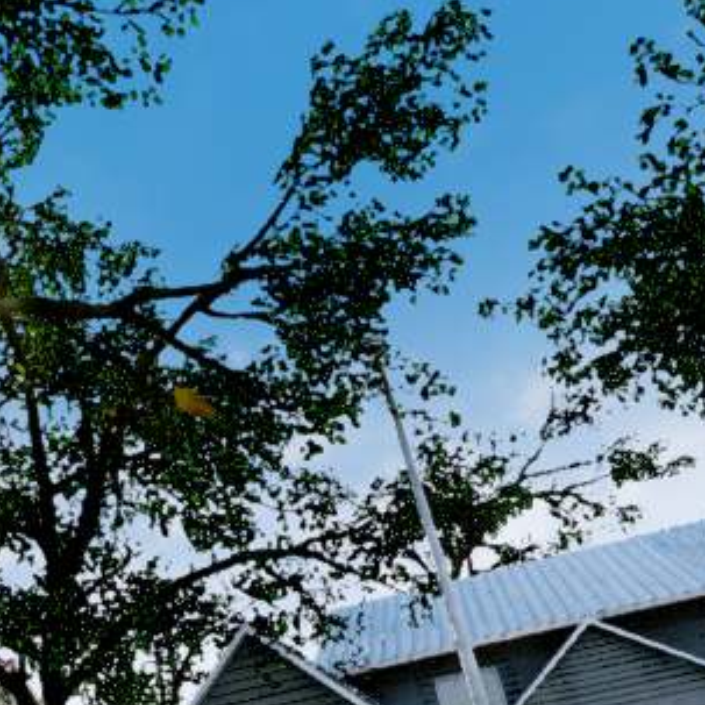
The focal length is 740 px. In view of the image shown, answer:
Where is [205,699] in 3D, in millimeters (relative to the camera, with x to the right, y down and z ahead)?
(-3616, 8438, 17086)

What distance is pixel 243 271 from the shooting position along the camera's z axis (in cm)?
1643

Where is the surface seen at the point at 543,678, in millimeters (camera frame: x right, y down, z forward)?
(4983, 8905, 20441)

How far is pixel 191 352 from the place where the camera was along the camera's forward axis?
1218 centimetres

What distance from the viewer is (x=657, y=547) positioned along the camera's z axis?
28.1 metres

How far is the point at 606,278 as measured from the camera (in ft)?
35.1

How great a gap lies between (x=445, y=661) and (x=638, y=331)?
12793 millimetres

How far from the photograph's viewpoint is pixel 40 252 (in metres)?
19.2

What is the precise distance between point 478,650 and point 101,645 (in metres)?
13.1

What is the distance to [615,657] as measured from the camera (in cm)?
2070

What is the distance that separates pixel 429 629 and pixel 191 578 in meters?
11.6

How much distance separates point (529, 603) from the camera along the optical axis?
2568 centimetres

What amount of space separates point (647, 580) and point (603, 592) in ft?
4.82

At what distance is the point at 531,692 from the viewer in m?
20.3

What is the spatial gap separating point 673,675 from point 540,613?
492 centimetres

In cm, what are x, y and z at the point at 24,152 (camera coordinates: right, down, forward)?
(-615, -366, 1337)

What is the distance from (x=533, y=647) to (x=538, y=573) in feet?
15.6

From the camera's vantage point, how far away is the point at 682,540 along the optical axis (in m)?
28.1
